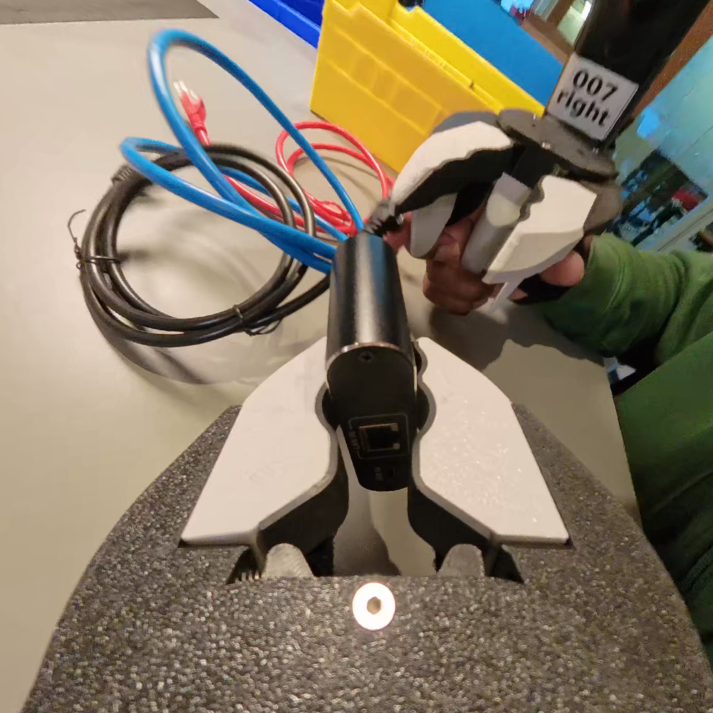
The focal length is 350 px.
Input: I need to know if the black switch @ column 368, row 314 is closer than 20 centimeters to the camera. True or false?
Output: True.
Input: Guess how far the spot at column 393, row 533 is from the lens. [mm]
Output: 165
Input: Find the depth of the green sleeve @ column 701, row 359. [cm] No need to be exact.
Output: 26
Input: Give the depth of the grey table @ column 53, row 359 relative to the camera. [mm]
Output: 153
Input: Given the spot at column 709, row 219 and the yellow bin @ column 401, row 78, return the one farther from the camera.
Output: spot at column 709, row 219
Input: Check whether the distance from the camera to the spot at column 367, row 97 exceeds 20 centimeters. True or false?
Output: True.
